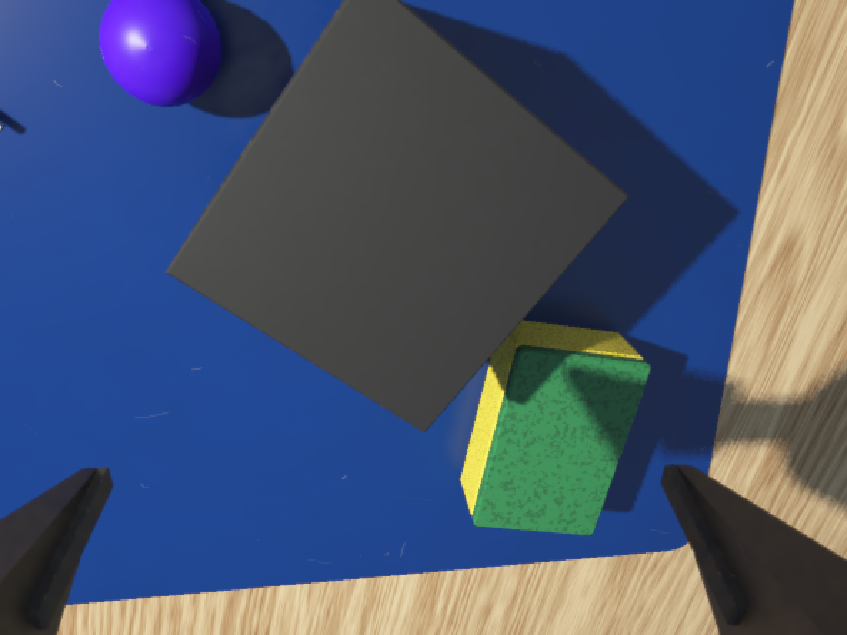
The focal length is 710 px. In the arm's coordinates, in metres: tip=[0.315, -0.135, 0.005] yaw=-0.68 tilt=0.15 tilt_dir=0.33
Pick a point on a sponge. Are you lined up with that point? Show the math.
Sponge: at (552, 428)
Where the gripper would land: (361, 295)
Gap right in the image ~ 0.081 m
Gap up in the image ~ -0.083 m
Image right, in the arm's axes = (cos(yaw), sin(yaw)) = (cos(-0.68), sin(-0.68)) = (0.778, -0.629)
Image up, in the arm's axes = (-sin(yaw), cos(yaw)) = (0.629, 0.778)
Move = gap right * image right + gap up * image up = 0.081 * (0.778, -0.629) + (-0.083) * (0.629, 0.778) = (0.011, -0.116) m
New position = tip + move = (0.315, -0.135) + (0.011, -0.116) = (0.326, -0.251) m
Distance to move = sqrt(0.011**2 + (-0.116)**2) = 0.117 m
Lined up (within 0.02 m)? 0.117 >= 0.02, so no
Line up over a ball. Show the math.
Ball: at (160, 49)
Where the gripper would land: (361, 295)
Gap right in the image ~ -0.060 m
Gap up in the image ~ 0.068 m
Image right, in the arm's axes = (cos(yaw), sin(yaw)) = (cos(-0.68), sin(-0.68)) = (0.778, -0.629)
Image up, in the arm's axes = (-sin(yaw), cos(yaw)) = (0.629, 0.778)
Move = gap right * image right + gap up * image up = -0.060 * (0.778, -0.629) + 0.068 * (0.629, 0.778) = (-0.004, 0.091) m
New position = tip + move = (0.315, -0.135) + (-0.004, 0.091) = (0.311, -0.044) m
Distance to move = sqrt((-0.004)**2 + 0.091**2) = 0.091 m
Lined up already (within 0.02 m)? 0.091 >= 0.02, so no
